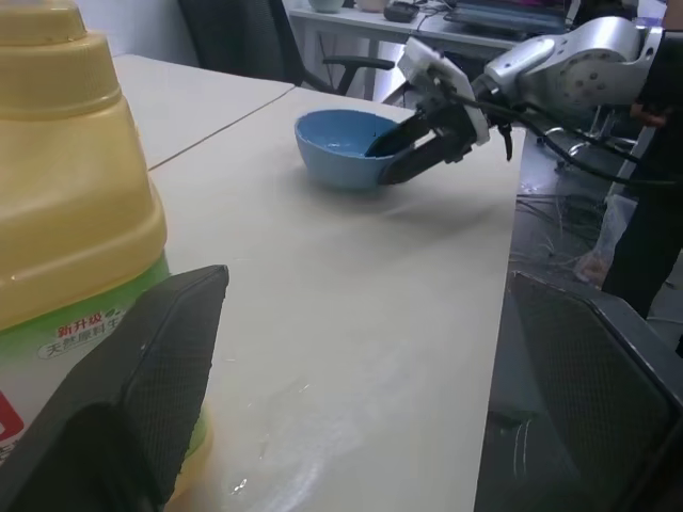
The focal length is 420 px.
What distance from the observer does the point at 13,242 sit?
0.303ft

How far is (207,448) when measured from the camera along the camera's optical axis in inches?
7.61

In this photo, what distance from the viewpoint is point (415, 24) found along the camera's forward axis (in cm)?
119.8

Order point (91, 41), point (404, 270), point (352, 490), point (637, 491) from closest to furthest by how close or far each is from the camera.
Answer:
point (637, 491), point (91, 41), point (352, 490), point (404, 270)

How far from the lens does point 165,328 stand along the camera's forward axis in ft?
0.22

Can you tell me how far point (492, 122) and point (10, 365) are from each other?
0.40 meters

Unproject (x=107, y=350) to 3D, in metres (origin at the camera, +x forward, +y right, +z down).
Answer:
(0.063, -0.035, 0.014)

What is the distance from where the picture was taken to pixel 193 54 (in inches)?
36.22

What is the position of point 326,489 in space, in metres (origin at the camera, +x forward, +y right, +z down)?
(0.211, -0.008, 0.117)

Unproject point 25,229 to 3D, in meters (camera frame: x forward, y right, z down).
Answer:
(0.093, -0.071, -0.006)

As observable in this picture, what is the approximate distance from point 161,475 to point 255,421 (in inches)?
7.11

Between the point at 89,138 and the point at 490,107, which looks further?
the point at 490,107

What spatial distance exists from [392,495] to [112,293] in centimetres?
17.4

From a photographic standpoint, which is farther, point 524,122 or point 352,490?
point 524,122

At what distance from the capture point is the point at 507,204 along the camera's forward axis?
17.80 inches

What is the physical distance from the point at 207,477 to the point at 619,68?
1.370 ft

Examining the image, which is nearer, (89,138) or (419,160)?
(89,138)

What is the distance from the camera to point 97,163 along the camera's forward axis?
0.10m

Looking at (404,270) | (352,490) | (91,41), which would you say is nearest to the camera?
(91,41)

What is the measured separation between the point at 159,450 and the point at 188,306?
0.02m

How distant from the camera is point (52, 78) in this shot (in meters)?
0.10

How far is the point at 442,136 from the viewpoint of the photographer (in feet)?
1.27

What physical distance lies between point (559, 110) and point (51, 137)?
40.2 cm
